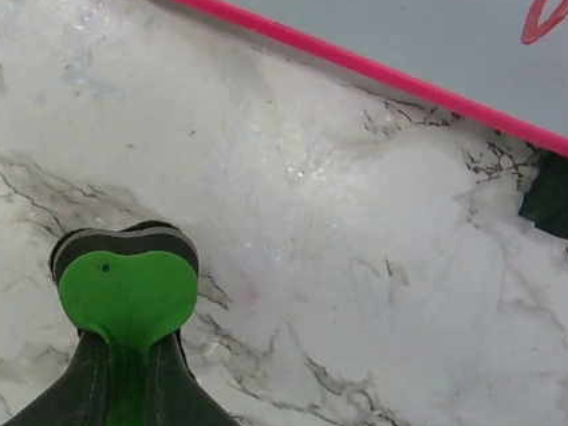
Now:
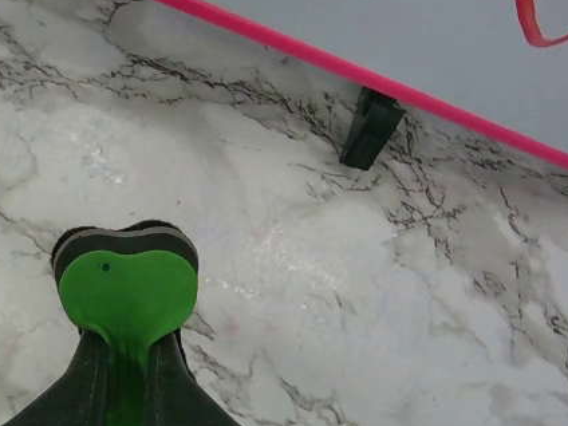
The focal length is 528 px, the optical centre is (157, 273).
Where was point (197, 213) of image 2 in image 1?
[216, 149]
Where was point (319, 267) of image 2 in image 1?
[369, 224]
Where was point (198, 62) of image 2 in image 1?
out of view
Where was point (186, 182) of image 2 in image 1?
[203, 106]
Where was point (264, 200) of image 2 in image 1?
[306, 134]
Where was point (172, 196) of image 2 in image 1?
[183, 124]
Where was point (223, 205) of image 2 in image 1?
[250, 139]
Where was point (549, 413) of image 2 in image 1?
out of view
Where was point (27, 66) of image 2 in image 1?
out of view
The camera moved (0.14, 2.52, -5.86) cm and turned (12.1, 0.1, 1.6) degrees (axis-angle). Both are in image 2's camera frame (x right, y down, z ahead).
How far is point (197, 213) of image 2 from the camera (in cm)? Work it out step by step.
In image 1: (216, 149)
Lens distortion: small
With the camera's turn undone = (216, 149) rotated by (-12.1, -0.1, -1.6) degrees = (212, 261)
Disparity in y = 261 - 213 = 48 px
Pixels from centre = 261 - 273 = -12 px
Depth = (focal length * move down - pixels from centre * move ahead) / disparity = (528 * 2.52 - (-12) * (-5.86)) / 48 = (1330.56 - 70.32) / 48 = 1260.24 / 48 = 26.3 cm
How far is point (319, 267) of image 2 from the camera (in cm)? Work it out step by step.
In image 1: (369, 224)
Lens distortion: small
With the camera's turn undone = (369, 224) rotated by (-12.1, -0.1, -1.6) degrees = (368, 330)
Disparity in y = 330 - 267 = 63 px
Pixels from centre = 330 - 273 = 57 px
Depth = (focal length * move down - pixels from centre * move ahead) / disparity = (528 * 2.52 - 57 * (-5.86)) / 63 = (1330.56 - (-334.02)) / 63 = 1664.58 / 63 = 26.4 cm
